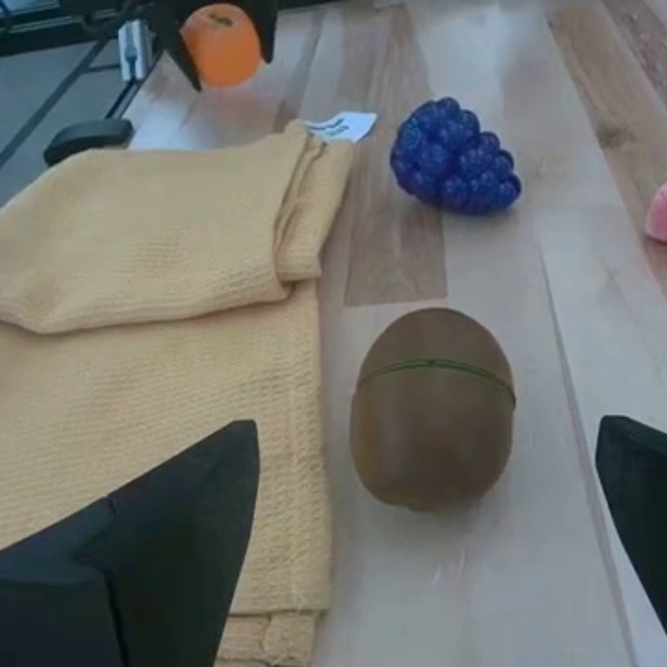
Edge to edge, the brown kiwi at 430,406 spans 0.049 m.
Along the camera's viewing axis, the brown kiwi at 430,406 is 0.173 m out.
